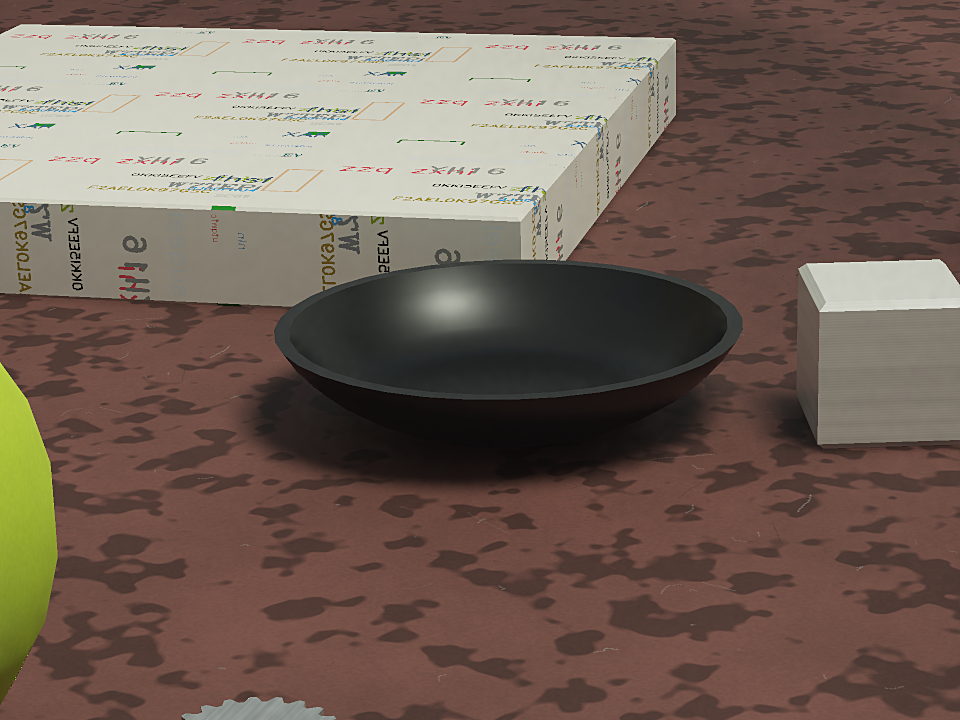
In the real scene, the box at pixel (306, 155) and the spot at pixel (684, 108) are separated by 0.181m, point to point.
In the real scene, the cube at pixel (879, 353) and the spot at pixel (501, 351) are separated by 0.090m, point to point.
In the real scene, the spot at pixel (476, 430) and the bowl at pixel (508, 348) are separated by 0.067m, point to point.
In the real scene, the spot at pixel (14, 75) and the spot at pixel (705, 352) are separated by 0.292m, point to point.
